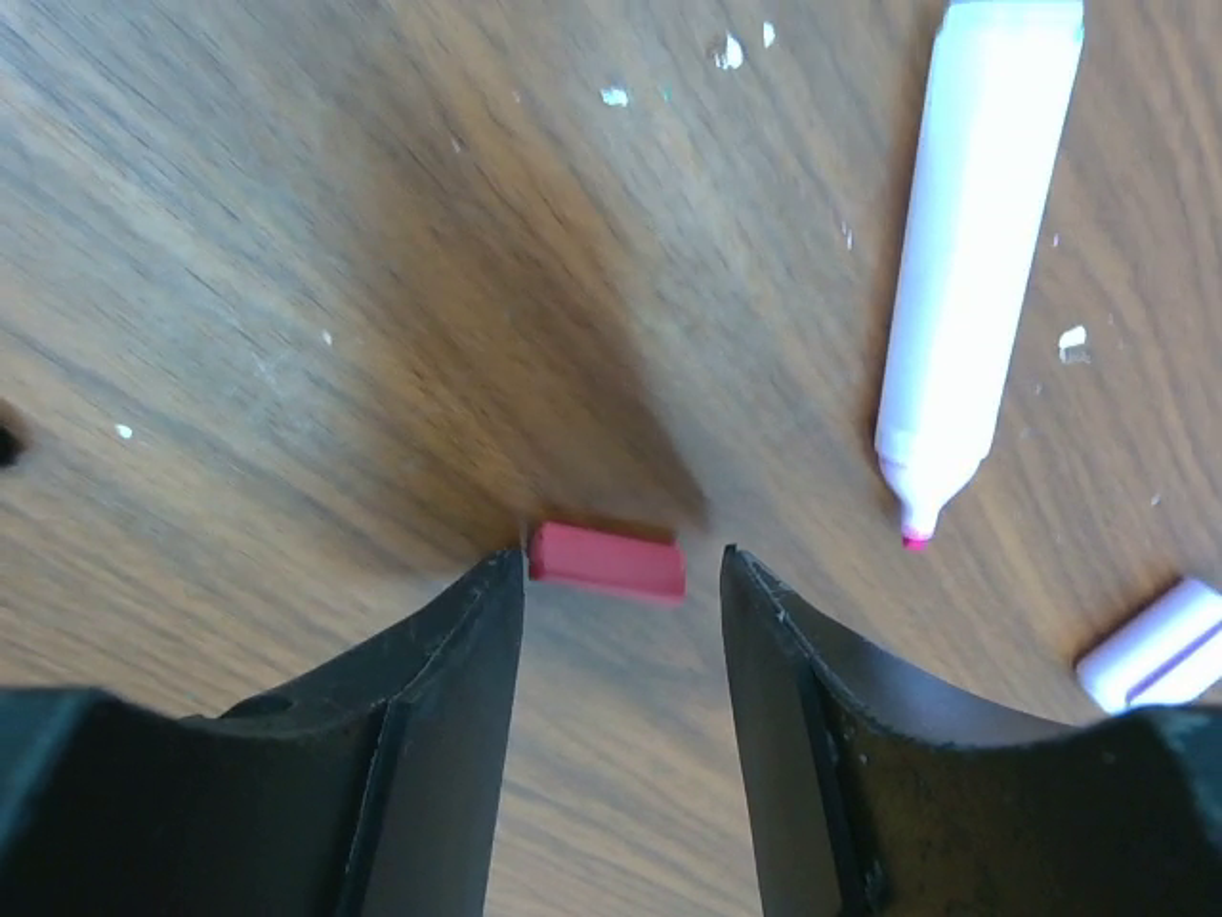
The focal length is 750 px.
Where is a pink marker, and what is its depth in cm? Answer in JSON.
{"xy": [1003, 67], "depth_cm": 11.7}
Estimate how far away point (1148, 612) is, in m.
0.200
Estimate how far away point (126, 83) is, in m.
0.103
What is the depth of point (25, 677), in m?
0.141
